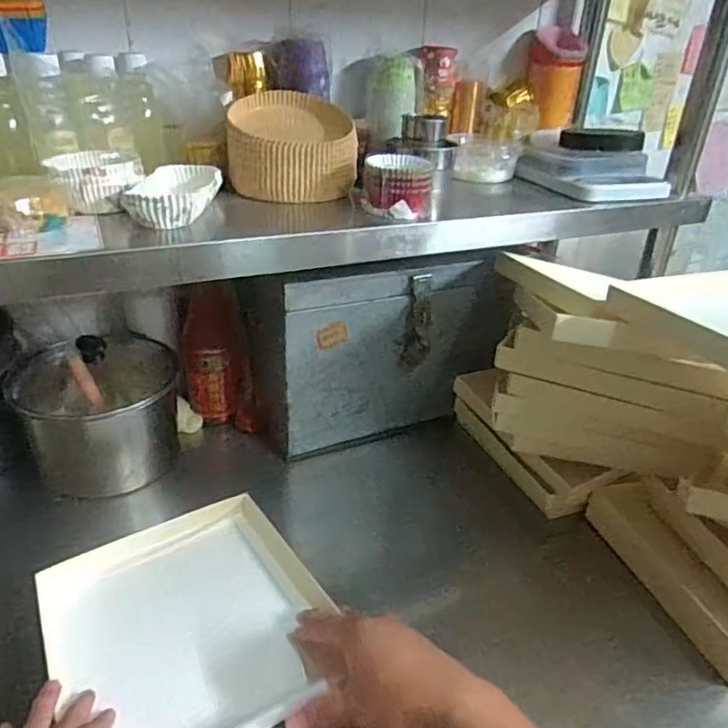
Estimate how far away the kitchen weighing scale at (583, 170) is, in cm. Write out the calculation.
Opposite edges: (516, 177), (662, 178)
True span ≈ 19.7 cm
Span in the image = √((662 − 516)² + (178 − 177)²) = 146 px
Focal length ≈ 600 px
Distance from the camera = focal length × true span ÷ span in the image = 600 × 19.7 ÷ 146 = 81.0 cm
